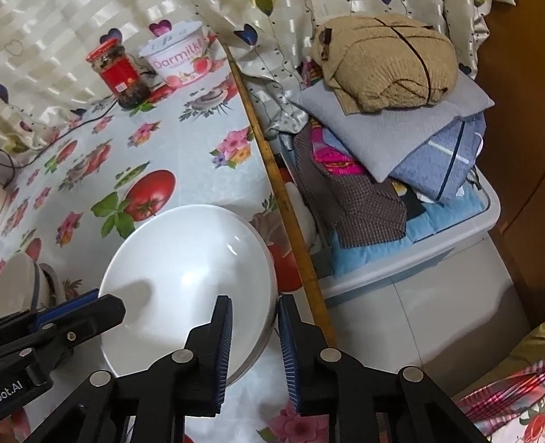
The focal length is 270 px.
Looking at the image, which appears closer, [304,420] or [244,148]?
[304,420]

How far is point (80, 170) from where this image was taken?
355mm

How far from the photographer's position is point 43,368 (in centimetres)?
6.9

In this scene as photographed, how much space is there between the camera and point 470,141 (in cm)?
41.2

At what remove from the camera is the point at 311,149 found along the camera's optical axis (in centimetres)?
55.9

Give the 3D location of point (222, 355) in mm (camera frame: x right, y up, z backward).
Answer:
(-16, -44, -81)

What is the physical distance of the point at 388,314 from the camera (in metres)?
0.79

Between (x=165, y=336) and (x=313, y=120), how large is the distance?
53.8 cm

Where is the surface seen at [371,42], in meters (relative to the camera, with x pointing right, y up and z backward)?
(0.175, 0.307, -0.371)

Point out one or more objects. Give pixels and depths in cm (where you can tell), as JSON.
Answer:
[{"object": "storage box", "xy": [418, 265]}, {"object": "bowl", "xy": [182, 277], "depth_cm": 17.2}]

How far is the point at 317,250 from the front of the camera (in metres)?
0.52

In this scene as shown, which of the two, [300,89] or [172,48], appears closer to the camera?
[172,48]

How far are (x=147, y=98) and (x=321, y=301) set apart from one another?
1.467 feet

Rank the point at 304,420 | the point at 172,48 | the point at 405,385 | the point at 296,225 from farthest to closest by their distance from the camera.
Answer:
the point at 172,48 → the point at 296,225 → the point at 304,420 → the point at 405,385

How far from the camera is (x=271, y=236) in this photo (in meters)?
0.20

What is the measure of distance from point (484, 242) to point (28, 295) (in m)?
1.22

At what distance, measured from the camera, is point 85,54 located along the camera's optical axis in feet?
1.28

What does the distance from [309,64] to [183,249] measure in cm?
56.7
